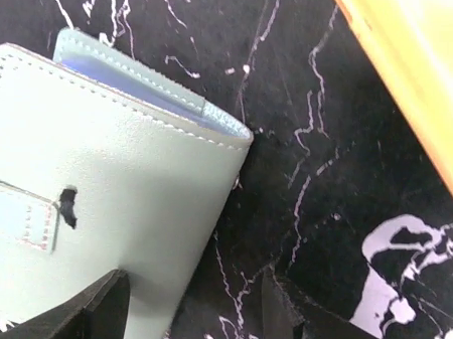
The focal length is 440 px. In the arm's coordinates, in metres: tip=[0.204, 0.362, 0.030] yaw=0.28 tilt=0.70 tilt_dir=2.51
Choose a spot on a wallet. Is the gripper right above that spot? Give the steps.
Wallet: pixel (95, 173)
Going straight down, the gripper lands at: (194, 279)
Gap right in the picture ≈ -0.022 m
Gap up in the picture ≈ 0.039 m
Picture right, in the arm's axes = (cos(yaw), sin(yaw)) = (cos(0.28), sin(0.28)) = (0.961, 0.276)
Picture up, in the arm's axes = (-sin(yaw), cos(yaw)) = (-0.276, 0.961)
Move = gap right * picture right + gap up * picture up = -0.022 * (0.961, 0.276) + 0.039 * (-0.276, 0.961) = (-0.032, 0.031) m
New position = tip + move = (0.204, 0.362) + (-0.032, 0.031) = (0.172, 0.393) m
Distance to move = sqrt((-0.032)^2 + 0.031^2) = 0.045 m
Lined up (within 0.02 m)? 0.045 >= 0.02, so no
